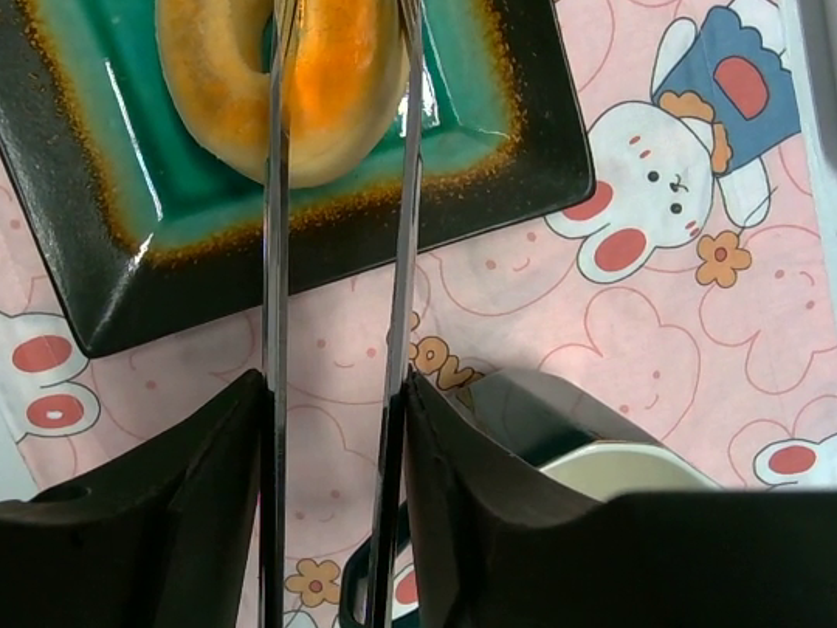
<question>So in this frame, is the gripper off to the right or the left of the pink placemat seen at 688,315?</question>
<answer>Left</answer>
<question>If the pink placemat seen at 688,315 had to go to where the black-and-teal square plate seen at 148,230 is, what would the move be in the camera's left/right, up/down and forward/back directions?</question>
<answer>228 millimeters to the left; 33 millimeters up; 32 millimeters back</answer>
